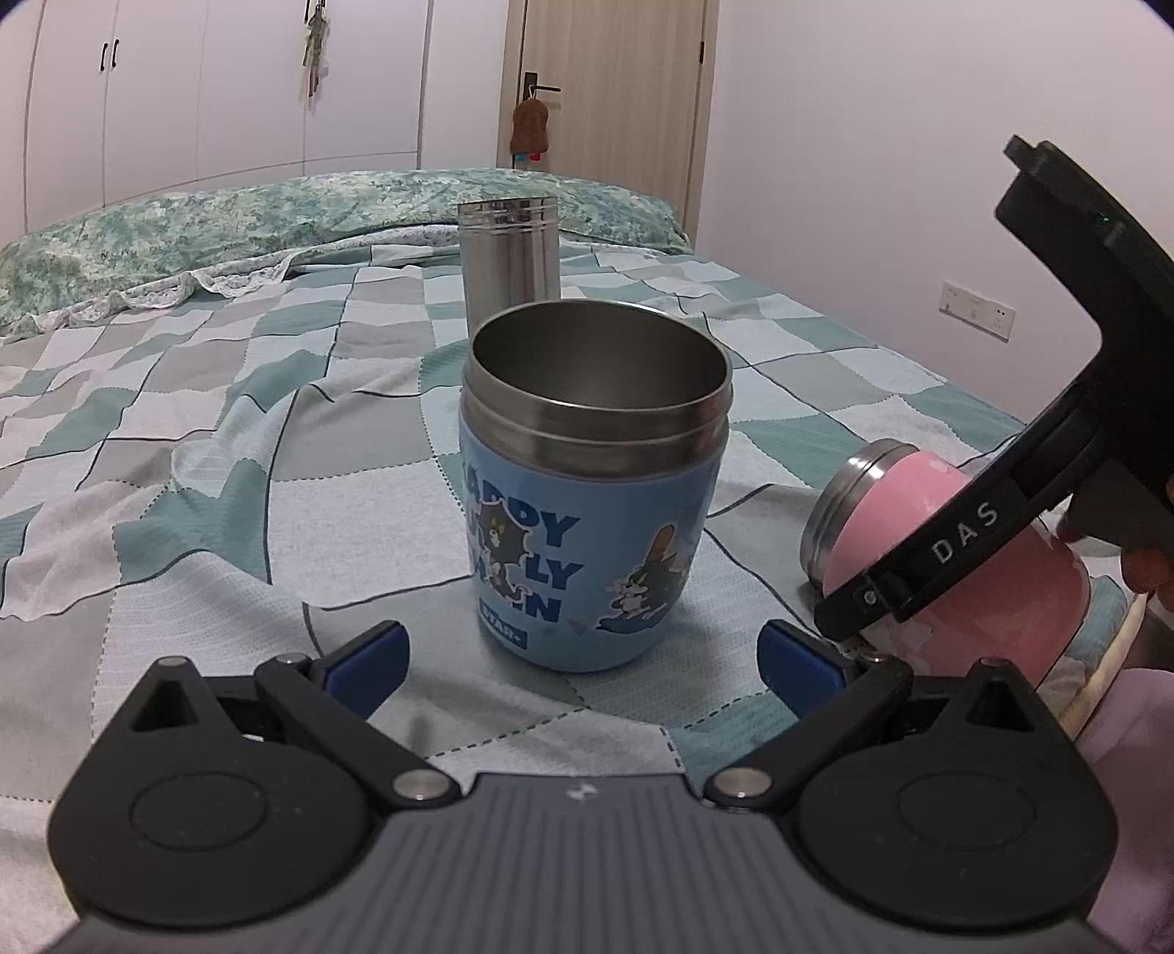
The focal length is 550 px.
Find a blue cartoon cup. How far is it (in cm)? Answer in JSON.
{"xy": [595, 485], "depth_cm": 13.6}
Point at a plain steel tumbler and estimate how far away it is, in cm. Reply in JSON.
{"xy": [508, 257], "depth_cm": 30.5}
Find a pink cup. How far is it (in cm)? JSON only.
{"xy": [993, 599], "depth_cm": 13.6}
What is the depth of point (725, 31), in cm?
172.3
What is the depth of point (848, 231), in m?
1.56
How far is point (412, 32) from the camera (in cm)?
140.1
